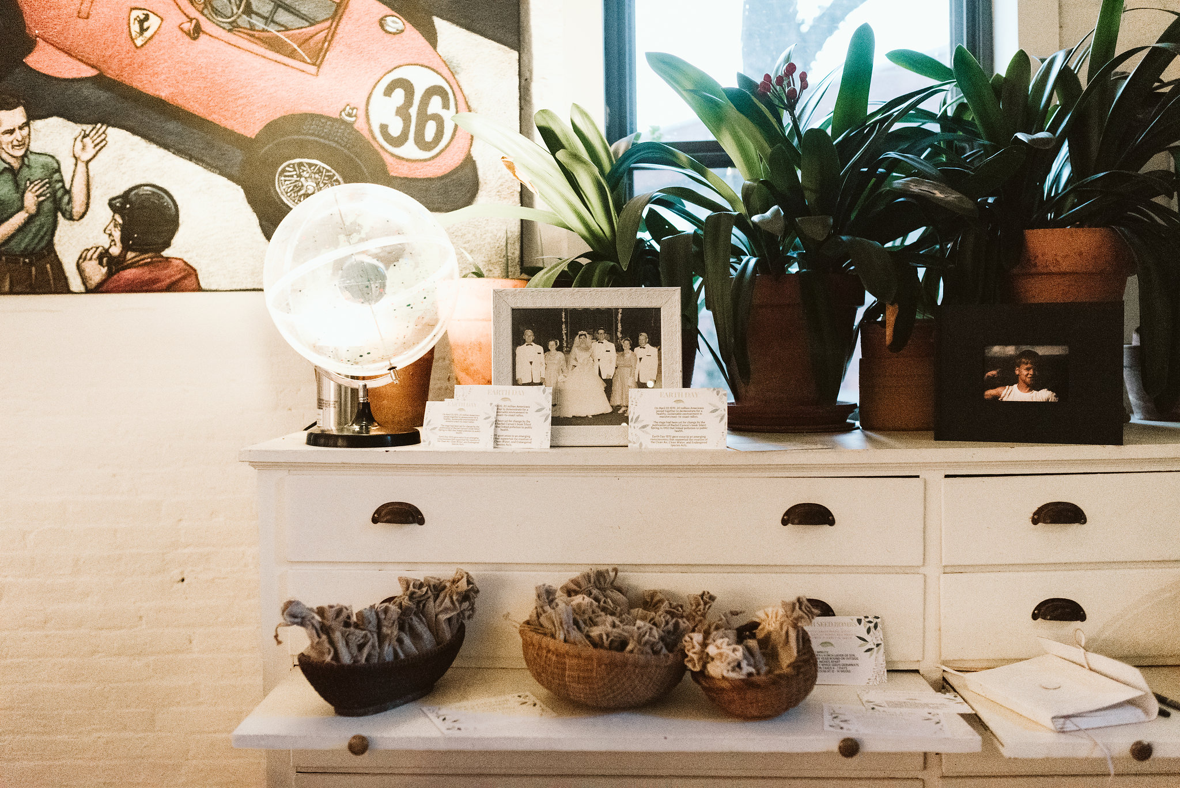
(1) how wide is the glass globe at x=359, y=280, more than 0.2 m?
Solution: yep
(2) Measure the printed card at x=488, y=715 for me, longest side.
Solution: roughly 0.17 m
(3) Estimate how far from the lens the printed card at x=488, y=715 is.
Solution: roughly 1.18 m
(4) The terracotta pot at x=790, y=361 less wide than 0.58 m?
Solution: yep
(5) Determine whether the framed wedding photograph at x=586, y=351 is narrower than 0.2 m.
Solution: nope
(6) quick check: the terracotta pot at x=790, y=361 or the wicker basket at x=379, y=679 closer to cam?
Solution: the wicker basket
